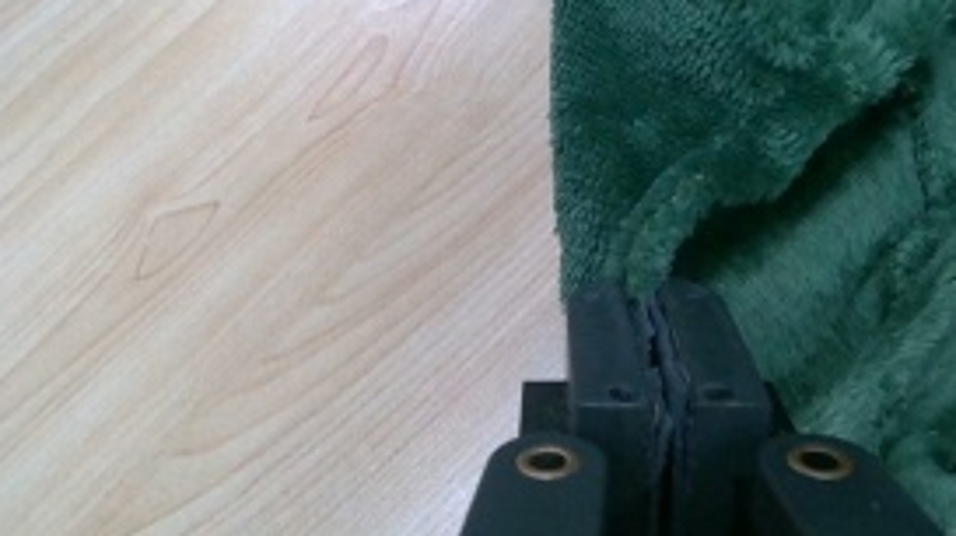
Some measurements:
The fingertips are 0.078 metres off the table.
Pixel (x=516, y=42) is 0.000 metres above the table.
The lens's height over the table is 0.186 metres.
